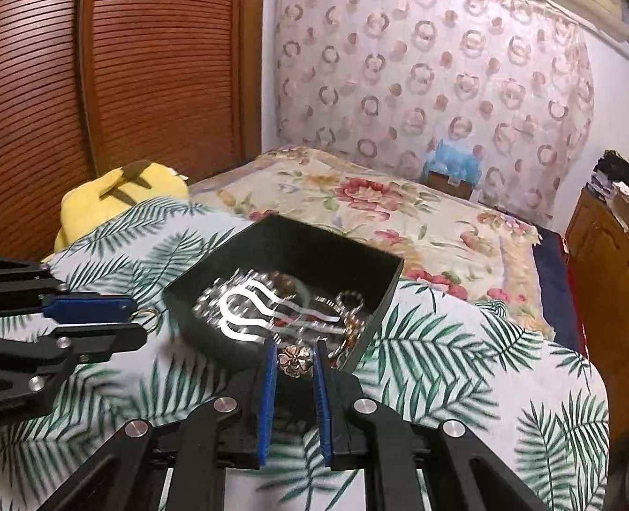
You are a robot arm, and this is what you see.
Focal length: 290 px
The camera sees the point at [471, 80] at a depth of 140.7 centimetres.
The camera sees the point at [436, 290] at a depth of 26.6 centimetres.
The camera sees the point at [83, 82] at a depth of 51.9 centimetres.
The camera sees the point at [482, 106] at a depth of 146.7 centimetres.
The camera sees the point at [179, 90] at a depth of 87.3 centimetres.
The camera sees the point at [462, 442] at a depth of 5.9 centimetres.
